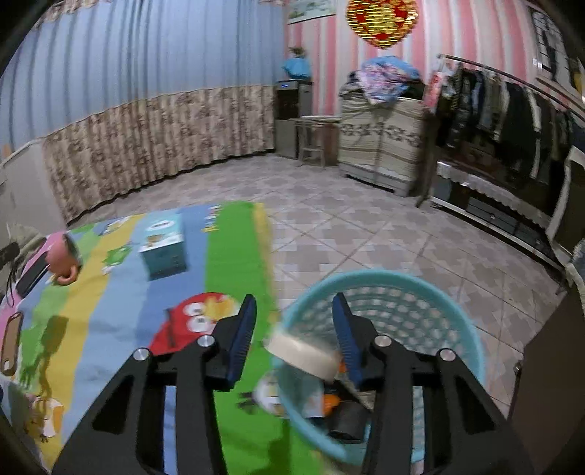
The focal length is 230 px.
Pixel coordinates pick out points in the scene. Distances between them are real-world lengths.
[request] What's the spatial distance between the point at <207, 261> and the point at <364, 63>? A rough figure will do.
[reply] 7 ft
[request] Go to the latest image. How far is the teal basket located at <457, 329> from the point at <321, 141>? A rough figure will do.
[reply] 8 ft
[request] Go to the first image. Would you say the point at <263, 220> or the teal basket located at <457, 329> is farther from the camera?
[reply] the point at <263, 220>
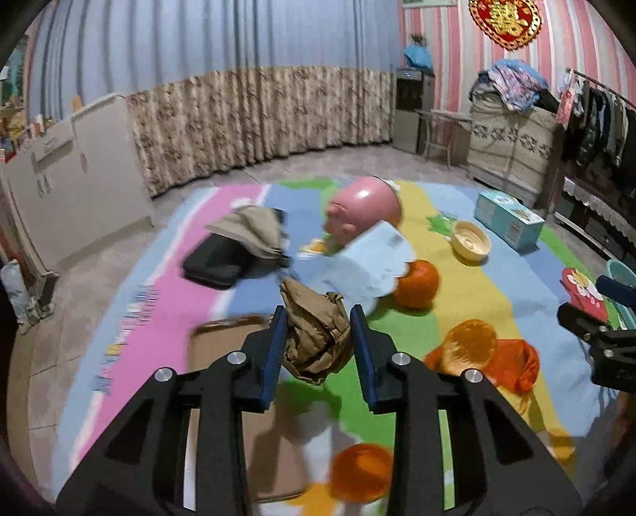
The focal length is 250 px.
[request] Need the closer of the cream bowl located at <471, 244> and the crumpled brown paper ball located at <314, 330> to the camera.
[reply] the crumpled brown paper ball
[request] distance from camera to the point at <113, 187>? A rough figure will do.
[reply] 4 ft
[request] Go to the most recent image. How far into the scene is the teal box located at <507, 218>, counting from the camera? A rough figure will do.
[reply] 1 ft
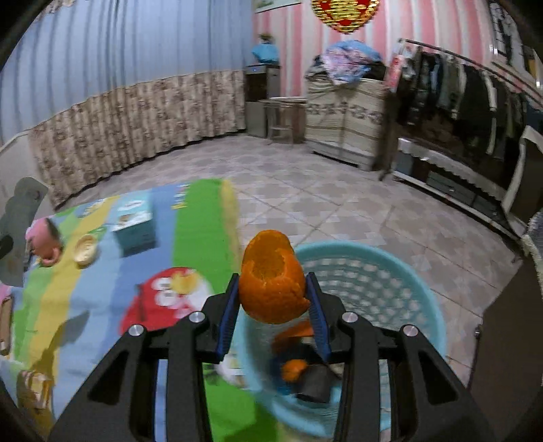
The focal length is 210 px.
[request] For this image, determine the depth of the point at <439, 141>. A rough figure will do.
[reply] 5 ft
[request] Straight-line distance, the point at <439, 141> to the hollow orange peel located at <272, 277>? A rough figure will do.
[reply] 7 ft
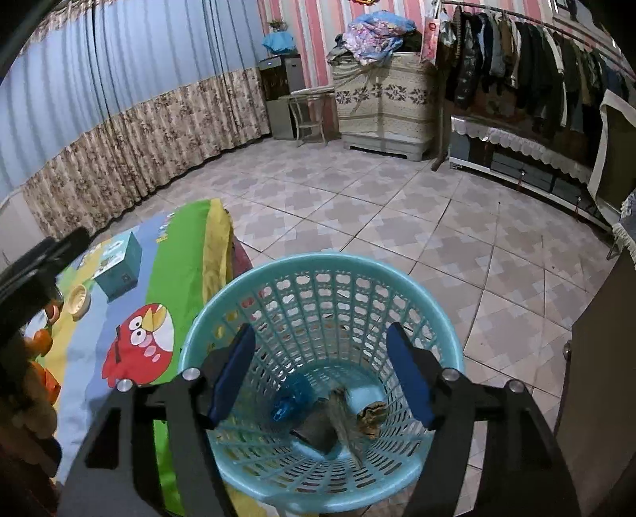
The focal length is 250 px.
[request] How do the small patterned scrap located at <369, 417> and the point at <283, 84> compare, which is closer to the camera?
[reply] the small patterned scrap located at <369, 417>
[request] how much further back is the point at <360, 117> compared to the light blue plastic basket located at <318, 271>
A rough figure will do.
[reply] 5 ft
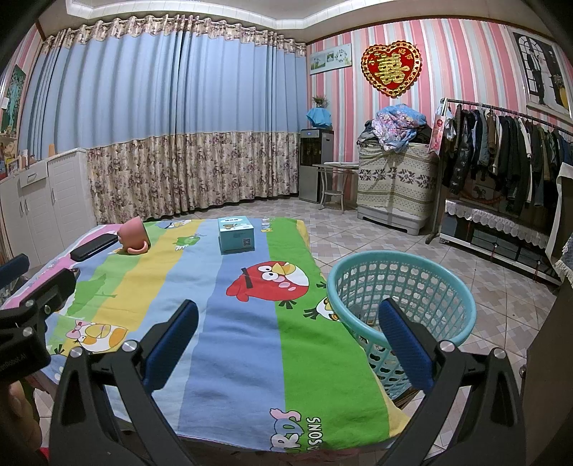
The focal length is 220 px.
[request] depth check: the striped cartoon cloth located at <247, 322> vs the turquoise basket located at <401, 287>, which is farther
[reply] the turquoise basket
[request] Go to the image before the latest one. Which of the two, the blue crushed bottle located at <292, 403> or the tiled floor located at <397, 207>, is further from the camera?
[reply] the tiled floor
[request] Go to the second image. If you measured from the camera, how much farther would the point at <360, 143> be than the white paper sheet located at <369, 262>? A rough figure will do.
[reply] 8 ft
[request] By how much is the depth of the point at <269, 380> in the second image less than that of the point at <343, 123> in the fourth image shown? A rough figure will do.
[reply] 6 ft
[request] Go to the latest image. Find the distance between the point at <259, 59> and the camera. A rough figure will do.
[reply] 8 ft
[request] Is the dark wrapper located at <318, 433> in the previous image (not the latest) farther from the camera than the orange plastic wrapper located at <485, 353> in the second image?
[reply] yes
